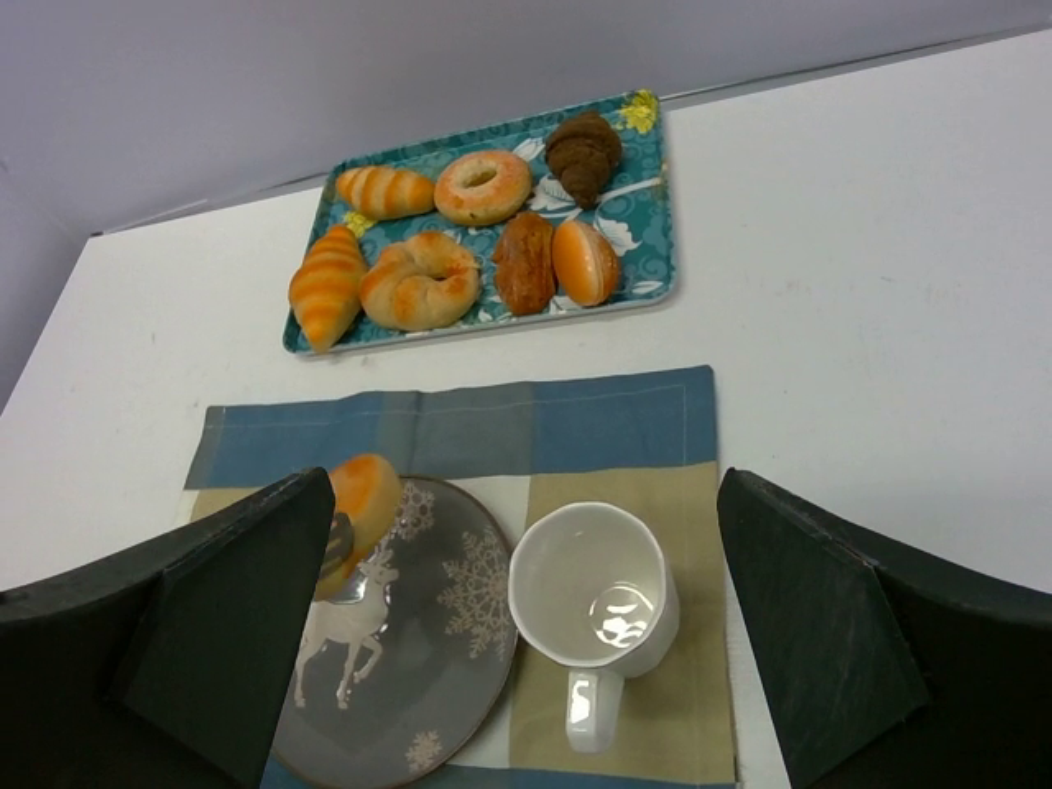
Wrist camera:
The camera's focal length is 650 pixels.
Operator: How much jaw opening does the smooth round bun located at x=484, y=188 require? Roughly is fine.
Robot: 95 millimeters wide.
Operator: How far back from the lens is the dark brown pastry located at x=582, y=148? Roughly is fine.
Robot: 585 millimeters or so.
Operator: What's the minimum gripper opening that fits around the dark brown pastry located at x=582, y=148? Roughly is fine.
Robot: Just about 65 millimeters.
Operator: Of the two, the plate located at x=403, y=661 and the tray located at x=633, y=217, which one is farther back?
Robot: The tray lies farther out.
